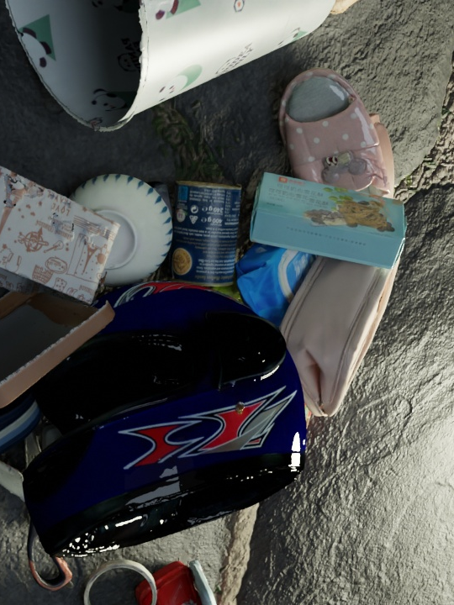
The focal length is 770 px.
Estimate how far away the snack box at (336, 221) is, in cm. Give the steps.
Edge pixels: (253, 205), (404, 237)
True size ~ 17.8 cm
Apparent size = sqrt((404 - 253)**2 + (237 - 205)**2) = 154 px
Distance = focal length * true size / apparent size = 770 * 17.8 / 154 = 89.0 cm
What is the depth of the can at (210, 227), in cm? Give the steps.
Edge pixels: (209, 183), (201, 285)
True size ~ 11.4 cm
Apparent size = sqrt((209 - 201)**2 + (285 - 183)**2) = 102 px
Distance = focal length * true size / apparent size = 770 * 11.4 / 102 = 86.1 cm
